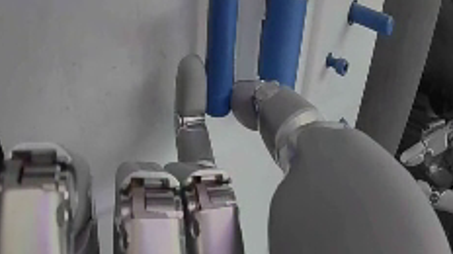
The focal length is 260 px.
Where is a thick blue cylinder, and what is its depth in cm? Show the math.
Position in the image: (282, 30)
Edges: (263, 33), (302, 38)
Apparent size = √((302 - 263)² + (38 - 33)²) = 39 px
Actual size ≈ 2.5 cm
Distance = focal length × actual size / apparent size = 260 × 2.5 / 39 = 16.7 cm
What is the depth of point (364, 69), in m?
0.32
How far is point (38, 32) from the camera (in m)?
0.09
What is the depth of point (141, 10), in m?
0.12
